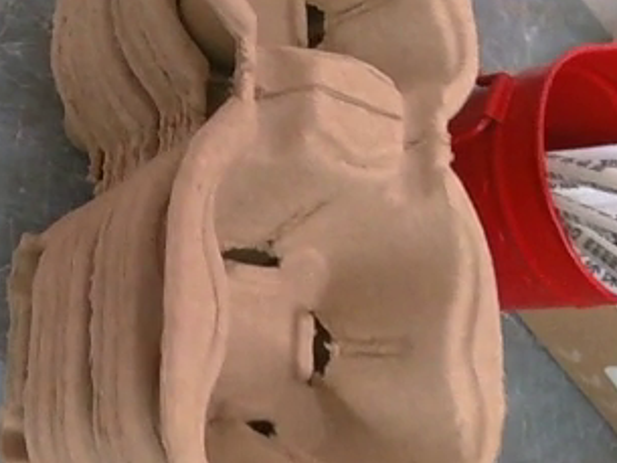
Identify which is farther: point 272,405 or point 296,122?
point 272,405

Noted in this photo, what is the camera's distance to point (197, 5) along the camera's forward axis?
19.6 centimetres

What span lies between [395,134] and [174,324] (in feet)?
0.272

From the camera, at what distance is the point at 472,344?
215 millimetres

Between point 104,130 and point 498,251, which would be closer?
point 104,130

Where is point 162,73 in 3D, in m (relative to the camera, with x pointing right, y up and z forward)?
(-0.038, 0.041, 0.207)

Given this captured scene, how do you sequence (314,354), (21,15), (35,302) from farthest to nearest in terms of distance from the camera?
(21,15), (314,354), (35,302)

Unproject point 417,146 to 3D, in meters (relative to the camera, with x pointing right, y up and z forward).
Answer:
(0.028, 0.022, 0.216)

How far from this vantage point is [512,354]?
42.4cm

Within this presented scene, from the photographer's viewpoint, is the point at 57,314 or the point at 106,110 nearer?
the point at 57,314

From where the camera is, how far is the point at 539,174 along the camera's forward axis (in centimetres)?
26.4

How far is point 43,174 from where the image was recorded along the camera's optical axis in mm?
277

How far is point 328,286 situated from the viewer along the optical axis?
236 mm

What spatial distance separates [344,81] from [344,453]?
0.100 metres

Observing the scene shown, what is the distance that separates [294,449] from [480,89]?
147mm

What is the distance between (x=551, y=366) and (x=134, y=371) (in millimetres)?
327

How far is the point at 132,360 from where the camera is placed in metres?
0.163

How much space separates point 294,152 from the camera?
188mm

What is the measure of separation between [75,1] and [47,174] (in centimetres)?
7.5

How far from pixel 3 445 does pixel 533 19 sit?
377mm

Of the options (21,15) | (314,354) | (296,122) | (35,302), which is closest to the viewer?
(296,122)

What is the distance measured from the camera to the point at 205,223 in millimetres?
163

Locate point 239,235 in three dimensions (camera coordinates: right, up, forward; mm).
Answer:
(-19, -1, 212)
